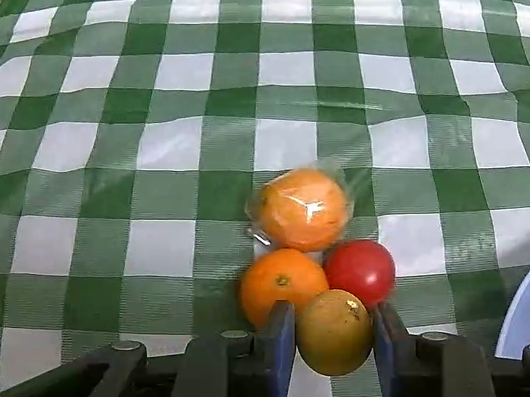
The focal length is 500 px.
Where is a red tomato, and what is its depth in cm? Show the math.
Location: (361, 272)
Edge pixels: (330, 253), (393, 286)
Size in the image = sqrt((393 - 330)^2 + (286 - 253)^2) = 71 px
True size: about 3.2 cm
Distance = focal length * true size / size in the image = 500 * 3.2 / 71 = 22.5 cm
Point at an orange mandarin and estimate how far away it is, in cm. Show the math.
Location: (281, 285)
Edge pixels: (239, 303), (318, 263)
Size in the image = sqrt((318 - 239)^2 + (303 - 263)^2) = 89 px
True size: about 3.7 cm
Distance = focal length * true size / size in the image = 500 * 3.7 / 89 = 20.8 cm
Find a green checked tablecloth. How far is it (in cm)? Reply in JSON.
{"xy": [351, 48], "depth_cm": 30.6}
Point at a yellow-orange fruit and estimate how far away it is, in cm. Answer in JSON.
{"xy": [335, 332], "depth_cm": 13.3}
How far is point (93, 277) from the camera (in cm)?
20.9
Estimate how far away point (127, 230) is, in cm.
22.5
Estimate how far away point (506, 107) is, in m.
0.290
